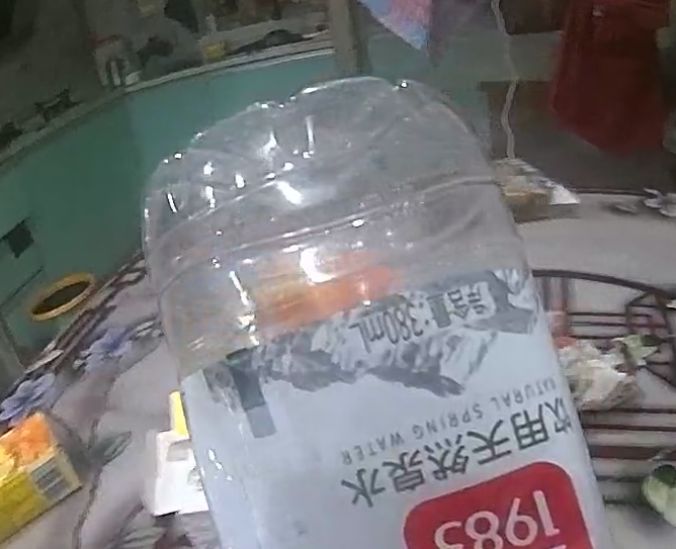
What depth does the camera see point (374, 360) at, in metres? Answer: Maybe 0.084 metres.
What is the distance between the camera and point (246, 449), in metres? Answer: About 0.084 metres from the camera.
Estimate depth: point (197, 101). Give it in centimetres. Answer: Close to 270.9 centimetres.
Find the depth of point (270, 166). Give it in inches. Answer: Looks like 3.9 inches.
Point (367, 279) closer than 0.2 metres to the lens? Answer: Yep
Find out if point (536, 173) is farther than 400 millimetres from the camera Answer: Yep
